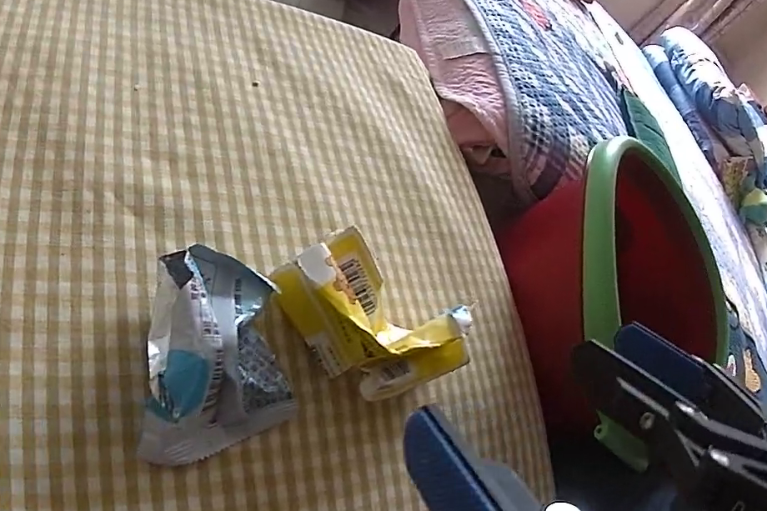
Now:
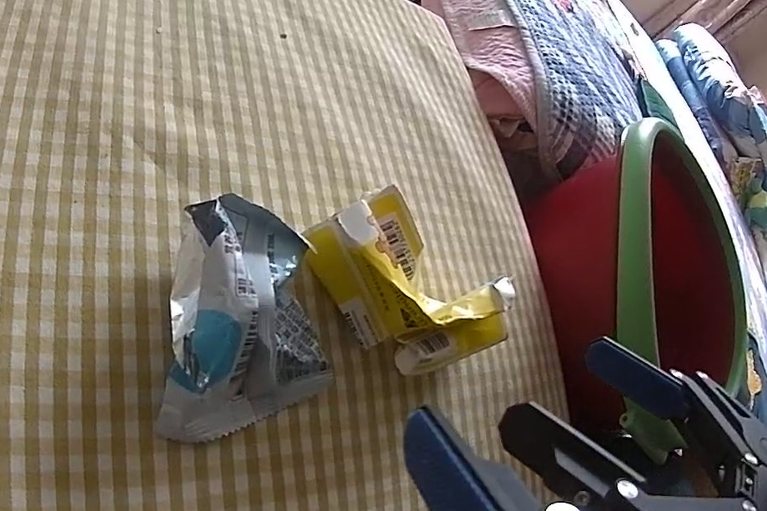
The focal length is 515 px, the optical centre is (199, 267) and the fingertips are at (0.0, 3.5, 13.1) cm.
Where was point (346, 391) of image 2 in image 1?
[314, 417]
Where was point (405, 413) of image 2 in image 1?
[374, 433]
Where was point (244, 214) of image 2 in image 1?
[212, 262]
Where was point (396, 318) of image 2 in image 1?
[357, 349]
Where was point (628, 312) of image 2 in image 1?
[595, 329]
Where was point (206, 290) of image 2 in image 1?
[176, 332]
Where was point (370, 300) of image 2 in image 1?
[333, 333]
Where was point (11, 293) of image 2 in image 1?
[7, 338]
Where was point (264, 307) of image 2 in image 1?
[228, 346]
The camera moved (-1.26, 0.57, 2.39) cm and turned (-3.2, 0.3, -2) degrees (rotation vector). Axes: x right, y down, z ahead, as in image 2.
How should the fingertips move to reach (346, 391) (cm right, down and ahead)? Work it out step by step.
In image 1: (314, 417)
Lens distortion: small
Without the rotation = (314, 417) rotated by (3.2, -0.3, 2) degrees = (305, 390)
Shift in x = 305 - 346 = -41 px
Pixels from centre = 305 - 199 = 106 px
Depth = (focal length * move right - pixels from centre * move ahead) / shift = (515 * (-1.26) - 106 * 2.39) / (-41) = (-648.9 - 253.34) / (-41) = -902.24 / (-41) = 22.0 cm
Right of the camera ~ 6.6 cm
Down from the camera ~ 5.6 cm
From the fingertips = (right, down, depth) - fingertips = (6.6, 5.6, 22.0) - (0.0, 3.5, 13.1) = (6.6, 2.1, 8.9) cm
Between the fingers? no
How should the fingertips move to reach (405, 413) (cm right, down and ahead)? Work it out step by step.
In image 1: (374, 433)
Lens distortion: too large to triangulate
Depth by eye ~ 22.2 cm
Right of the camera ~ 9.7 cm
Down from the camera ~ 6.9 cm
From the fingertips = (right, down, depth) - fingertips = (9.7, 6.9, 22.2) - (0.0, 3.5, 13.1) = (9.7, 3.4, 9.1) cm
Between the fingers? no
